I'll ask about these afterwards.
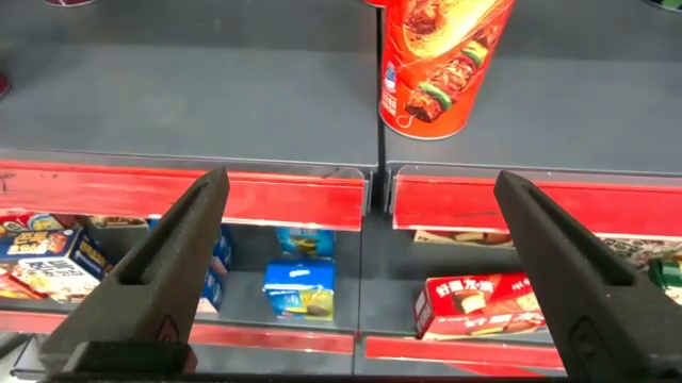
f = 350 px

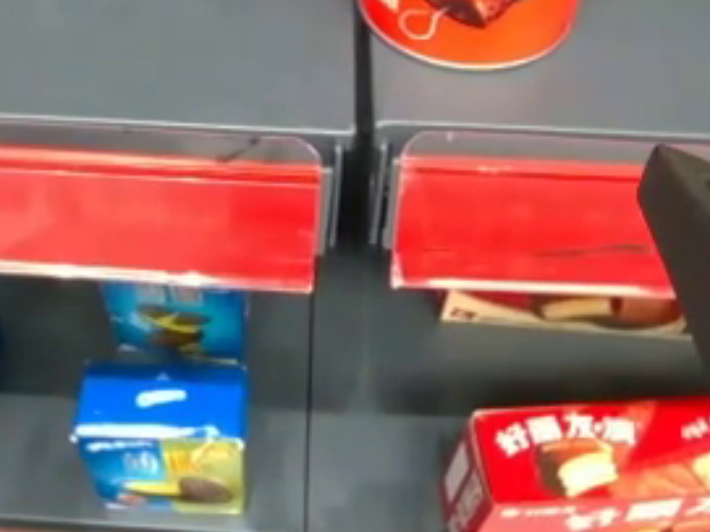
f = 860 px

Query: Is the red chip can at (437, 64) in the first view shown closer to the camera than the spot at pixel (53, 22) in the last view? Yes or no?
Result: yes
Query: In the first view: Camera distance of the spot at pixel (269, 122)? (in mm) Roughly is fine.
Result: 260 mm
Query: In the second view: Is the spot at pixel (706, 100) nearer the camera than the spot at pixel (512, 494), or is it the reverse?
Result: the spot at pixel (706, 100)
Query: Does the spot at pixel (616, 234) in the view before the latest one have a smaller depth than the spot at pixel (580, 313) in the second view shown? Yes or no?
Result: yes
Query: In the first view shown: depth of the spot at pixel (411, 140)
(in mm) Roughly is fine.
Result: 242 mm
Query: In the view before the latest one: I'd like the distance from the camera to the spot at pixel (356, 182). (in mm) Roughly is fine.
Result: 227 mm
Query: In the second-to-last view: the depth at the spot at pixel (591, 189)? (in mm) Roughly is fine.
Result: 221 mm
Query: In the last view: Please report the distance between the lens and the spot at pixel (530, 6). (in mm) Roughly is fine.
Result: 230 mm
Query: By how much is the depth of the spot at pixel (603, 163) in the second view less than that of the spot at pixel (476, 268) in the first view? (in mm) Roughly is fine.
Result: 300 mm
